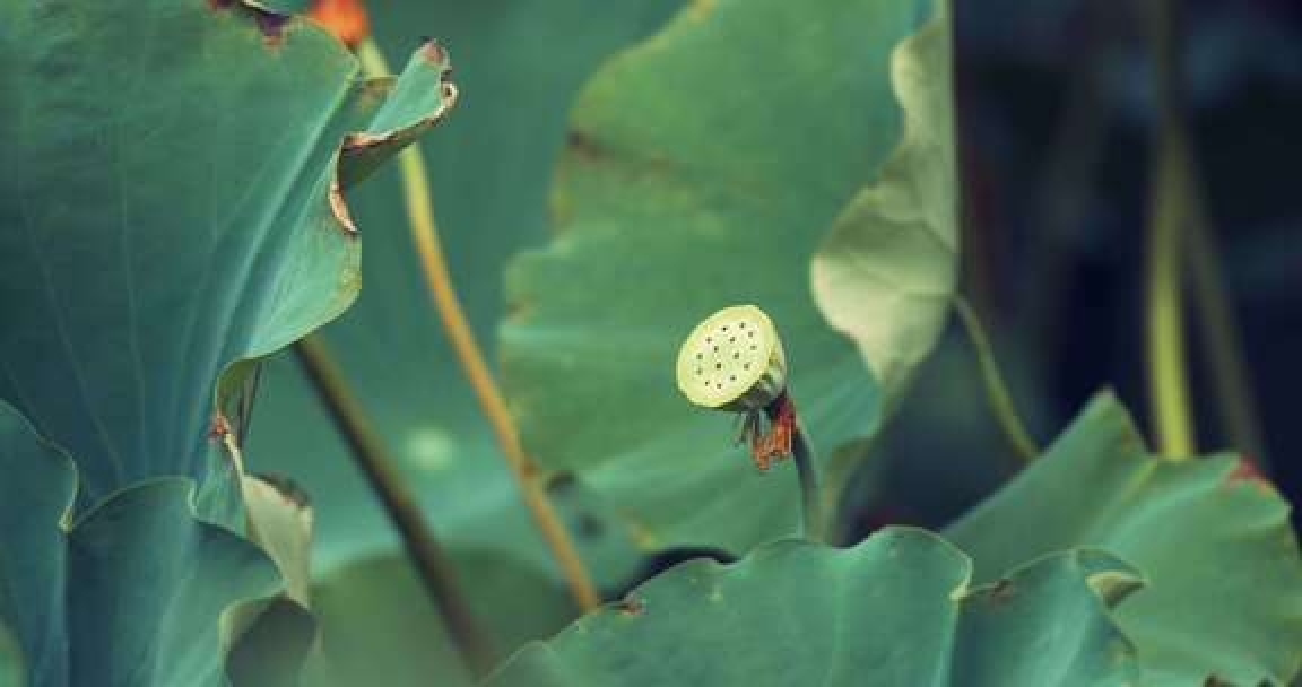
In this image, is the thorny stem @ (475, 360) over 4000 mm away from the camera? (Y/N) N
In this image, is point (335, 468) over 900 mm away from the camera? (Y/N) Y
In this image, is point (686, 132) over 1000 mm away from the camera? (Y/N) Y
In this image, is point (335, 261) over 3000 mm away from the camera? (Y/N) N
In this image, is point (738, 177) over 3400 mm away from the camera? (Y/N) N
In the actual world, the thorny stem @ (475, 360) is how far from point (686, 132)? roughly 16.4 cm
